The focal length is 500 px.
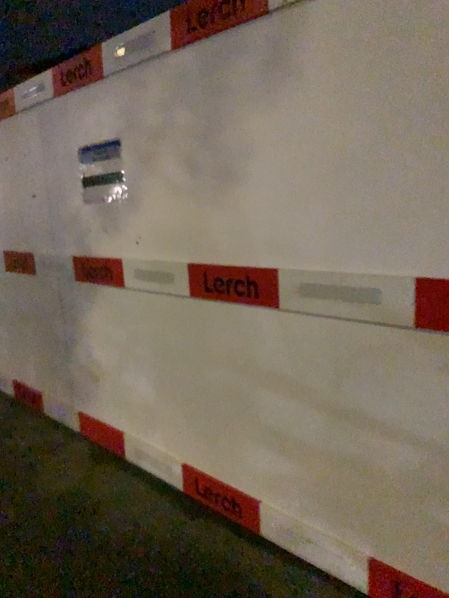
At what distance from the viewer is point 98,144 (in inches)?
99.3

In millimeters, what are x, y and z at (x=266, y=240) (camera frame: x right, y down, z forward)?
(158, -190, 1841)

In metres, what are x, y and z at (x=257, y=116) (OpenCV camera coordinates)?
(0.12, -0.62, 1.78)

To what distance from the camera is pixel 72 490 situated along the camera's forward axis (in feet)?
8.14

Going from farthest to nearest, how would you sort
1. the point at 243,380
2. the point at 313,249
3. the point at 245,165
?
the point at 243,380 > the point at 245,165 > the point at 313,249

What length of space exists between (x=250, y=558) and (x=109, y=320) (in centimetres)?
139

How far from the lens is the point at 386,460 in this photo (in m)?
1.63

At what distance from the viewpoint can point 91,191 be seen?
2645 mm

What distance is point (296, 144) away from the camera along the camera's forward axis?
1.68m

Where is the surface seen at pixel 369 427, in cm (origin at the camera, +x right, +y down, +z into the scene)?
(48, 45, 166)

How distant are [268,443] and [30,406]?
7.15ft

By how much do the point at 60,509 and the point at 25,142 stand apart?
2.16 m

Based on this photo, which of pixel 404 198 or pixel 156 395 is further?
pixel 156 395

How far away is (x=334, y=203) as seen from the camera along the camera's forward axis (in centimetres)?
161

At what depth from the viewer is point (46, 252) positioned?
3.16 metres

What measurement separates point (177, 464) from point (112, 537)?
472mm

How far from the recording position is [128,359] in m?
2.67

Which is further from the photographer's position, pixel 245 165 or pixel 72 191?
pixel 72 191

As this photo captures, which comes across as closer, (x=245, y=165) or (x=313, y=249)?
(x=313, y=249)

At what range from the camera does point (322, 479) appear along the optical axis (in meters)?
1.84

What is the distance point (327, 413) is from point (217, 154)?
1057 mm

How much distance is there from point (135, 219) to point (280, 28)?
1098 millimetres

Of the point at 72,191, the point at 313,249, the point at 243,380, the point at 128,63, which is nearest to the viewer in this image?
the point at 313,249
